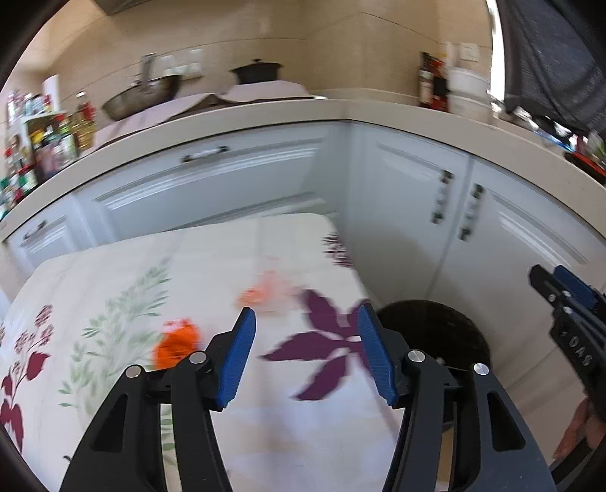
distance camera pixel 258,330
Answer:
198 millimetres
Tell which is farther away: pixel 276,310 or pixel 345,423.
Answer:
Pixel 276,310
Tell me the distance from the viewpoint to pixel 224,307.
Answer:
220 millimetres
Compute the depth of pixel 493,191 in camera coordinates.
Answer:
299 millimetres
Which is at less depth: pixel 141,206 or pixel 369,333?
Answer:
Pixel 369,333
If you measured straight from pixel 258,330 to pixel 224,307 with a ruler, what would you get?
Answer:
48 millimetres
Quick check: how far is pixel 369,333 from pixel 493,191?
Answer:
391 millimetres
